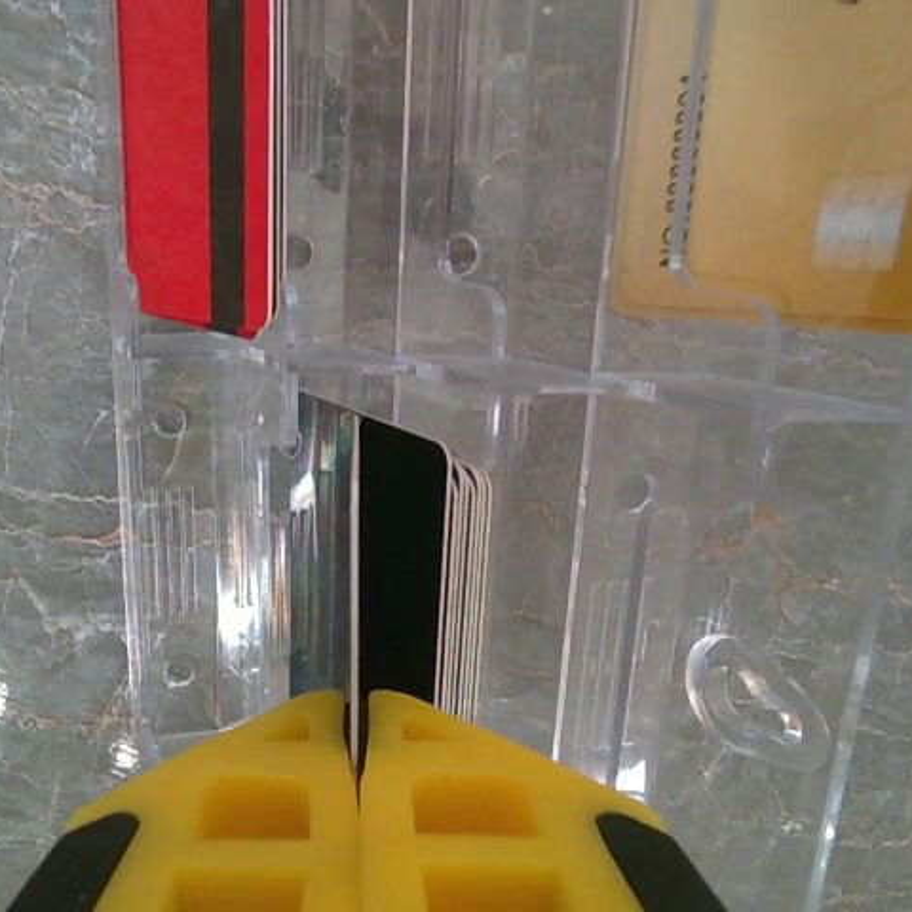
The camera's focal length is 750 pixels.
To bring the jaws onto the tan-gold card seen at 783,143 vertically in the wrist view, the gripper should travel 7 cm up.
